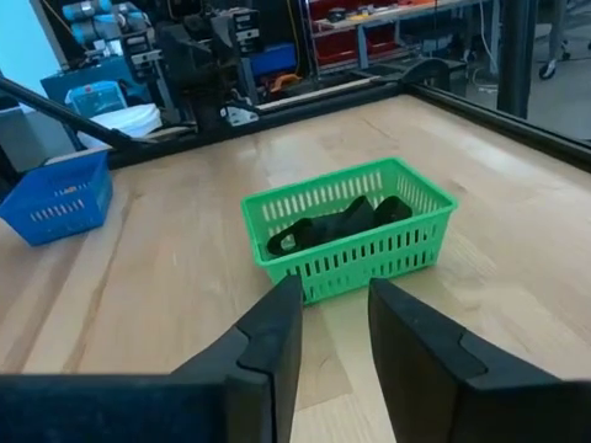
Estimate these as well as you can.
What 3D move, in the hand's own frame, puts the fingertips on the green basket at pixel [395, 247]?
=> 0.059 meters to the right, then 0.064 meters down, then 0.175 meters forward
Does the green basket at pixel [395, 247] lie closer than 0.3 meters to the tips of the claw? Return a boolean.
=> True
